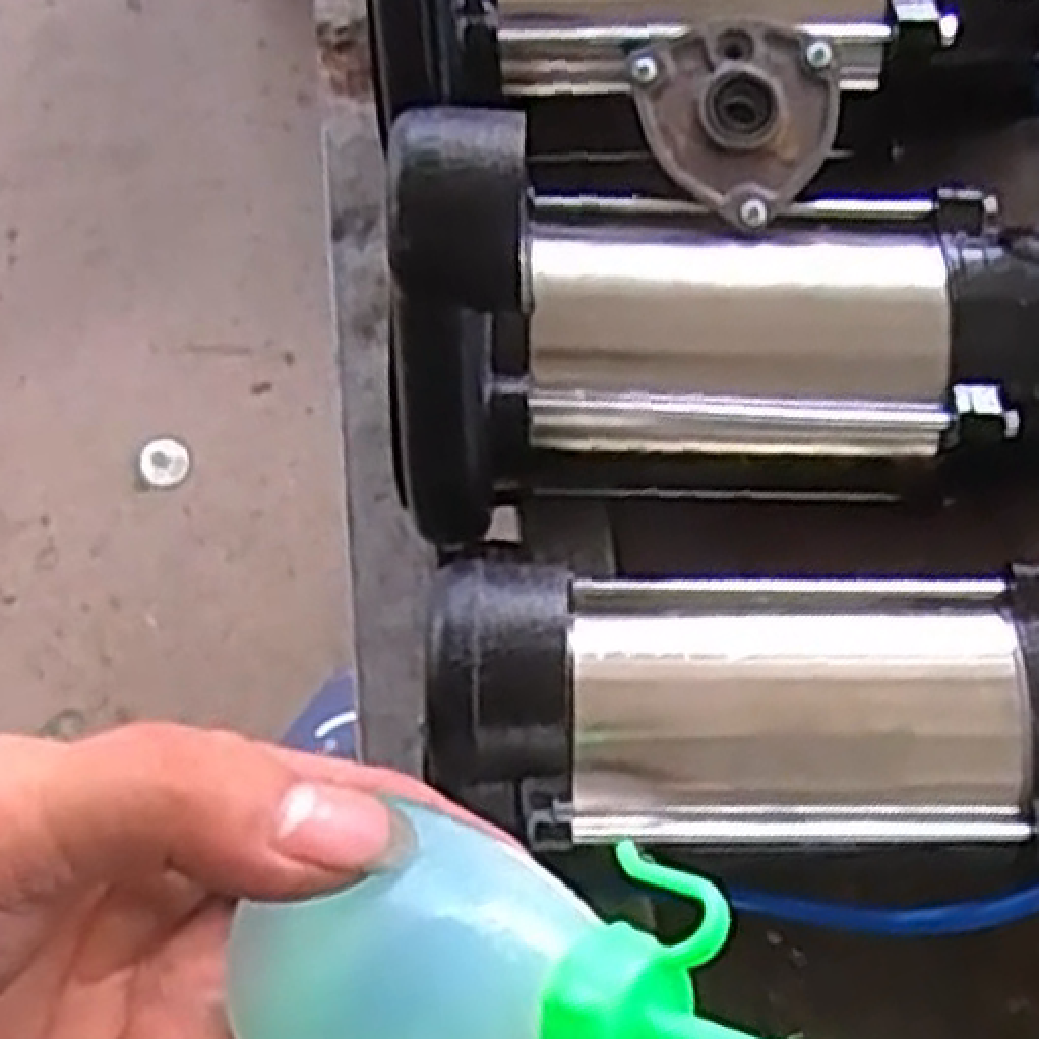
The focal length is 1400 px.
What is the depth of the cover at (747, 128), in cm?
45.9
